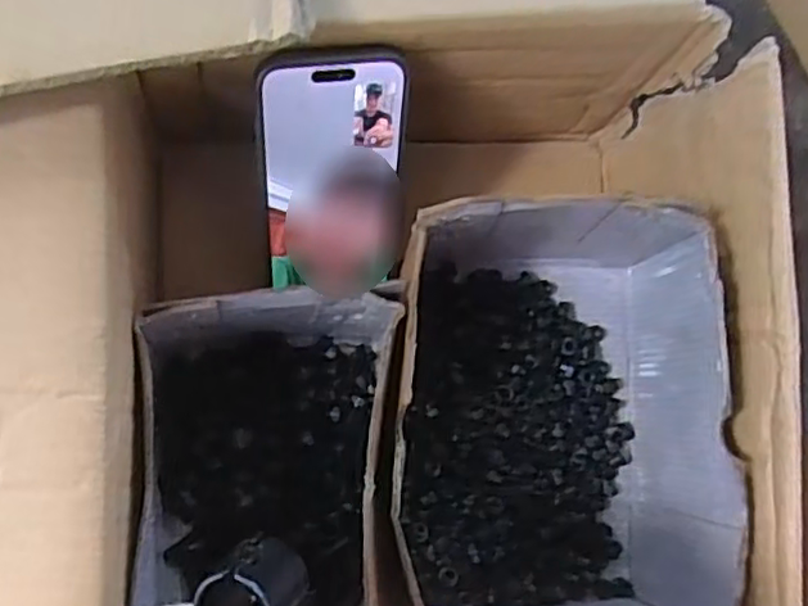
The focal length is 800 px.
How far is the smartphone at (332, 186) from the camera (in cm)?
40.4
